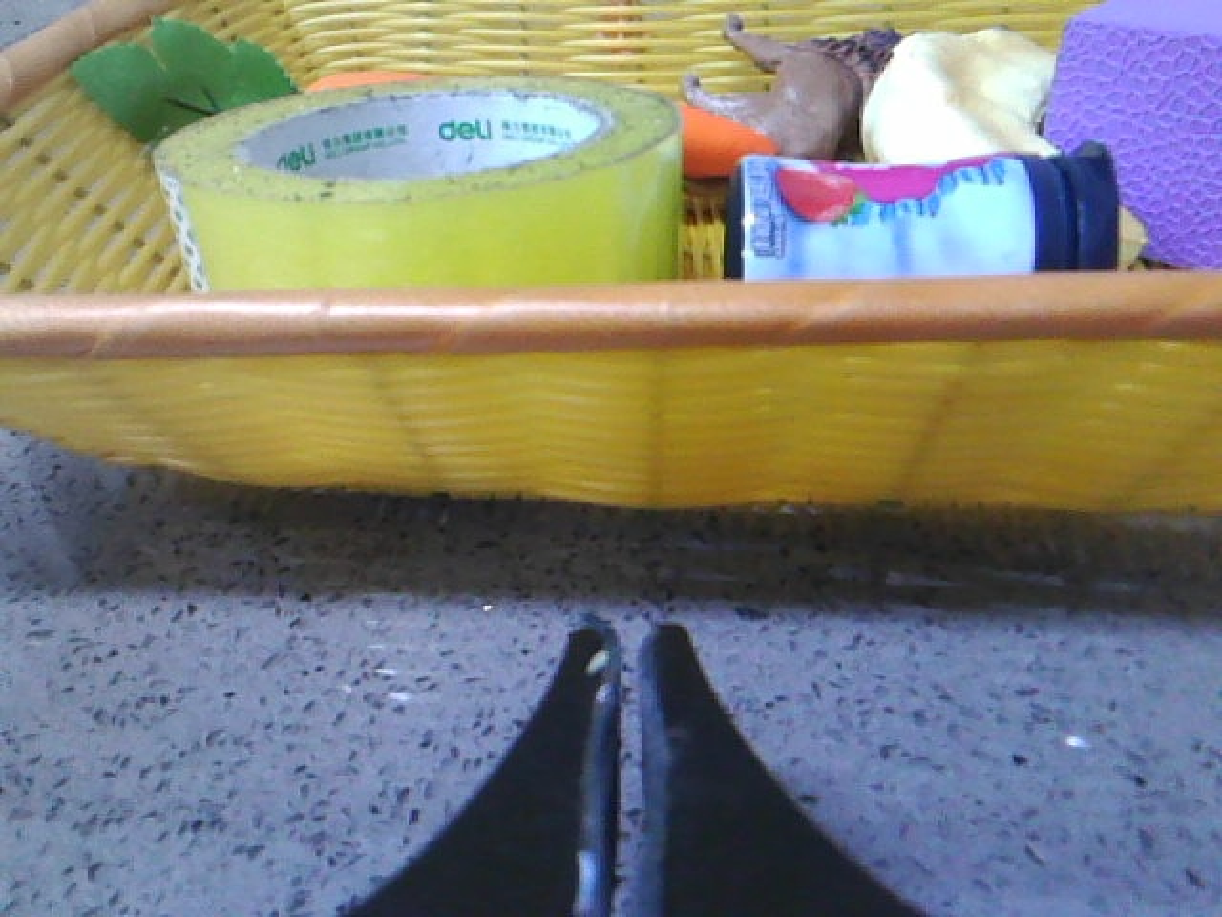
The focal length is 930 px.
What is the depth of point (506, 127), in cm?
24.2
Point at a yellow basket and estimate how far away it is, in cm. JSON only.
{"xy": [1066, 390], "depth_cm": 13.8}
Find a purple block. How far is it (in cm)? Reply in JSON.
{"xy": [1138, 65], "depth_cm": 24.2}
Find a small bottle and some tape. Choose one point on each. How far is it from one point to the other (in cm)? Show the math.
Small bottle: at (982, 214), depth ≈ 19.8 cm
Tape: at (510, 180), depth ≈ 17.0 cm
Offset across the image ≈ 9.6 cm
Depth offset = 19.8 - 17.0 = 2.8 cm
Total distance = sqrt(offset across the image^2 + depth offset^2) = sqrt(9.6^2 + 2.8^2) = 10.0 cm
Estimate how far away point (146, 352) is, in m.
0.136
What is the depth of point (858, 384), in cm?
13.9
